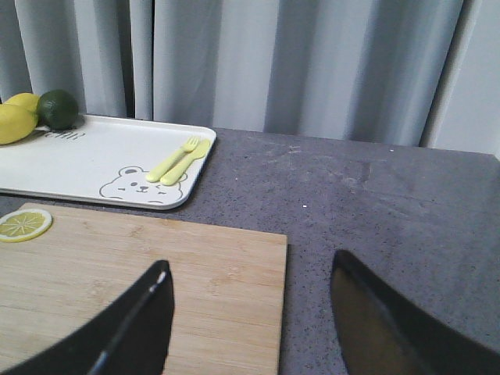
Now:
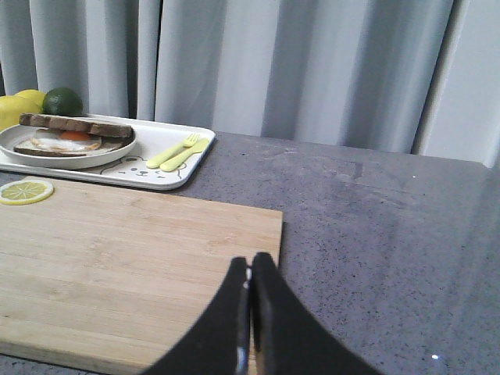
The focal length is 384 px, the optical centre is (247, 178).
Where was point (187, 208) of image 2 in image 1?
[188, 237]
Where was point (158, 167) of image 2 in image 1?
[159, 181]
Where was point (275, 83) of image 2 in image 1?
[277, 77]
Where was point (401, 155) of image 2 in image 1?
[410, 149]
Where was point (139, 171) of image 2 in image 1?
[139, 186]
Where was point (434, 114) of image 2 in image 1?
[445, 106]
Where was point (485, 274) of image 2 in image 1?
[495, 301]
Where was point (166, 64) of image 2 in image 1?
[162, 60]
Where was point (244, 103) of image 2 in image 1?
[245, 97]
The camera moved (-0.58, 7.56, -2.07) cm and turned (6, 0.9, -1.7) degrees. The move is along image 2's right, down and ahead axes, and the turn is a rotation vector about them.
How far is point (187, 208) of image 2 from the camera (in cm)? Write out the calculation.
Match in image 1: (188, 237)
Lens distortion: small
With the camera's turn undone = (188, 237) rotated by (-6, -0.9, 1.7) degrees = (178, 277)
Disparity in y = 277 - 208 = 69 px
Pixels from centre = 277 - 178 = 99 px
Depth = (focal length * move down - pixels from centre * move ahead) / disparity = (384 * 7.56 - 99 * (-2.07)) / 69 = (2903.04 - (-204.93)) / 69 = 3107.97 / 69 = 45.0 cm
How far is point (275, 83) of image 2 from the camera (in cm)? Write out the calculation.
Match in image 1: (277, 77)
Lens distortion: small
With the camera's turn undone = (277, 77) rotated by (-6, -0.9, 1.7) degrees = (273, 120)
Disparity in y = 120 - 83 = 37 px
Pixels from centre = 120 - 178 = -58 px
Depth = (focal length * move down - pixels from centre * move ahead) / disparity = (384 * 7.56 - (-58) * (-2.07)) / 37 = (2903.04 - 120.06) / 37 = 2782.98 / 37 = 75.2 cm
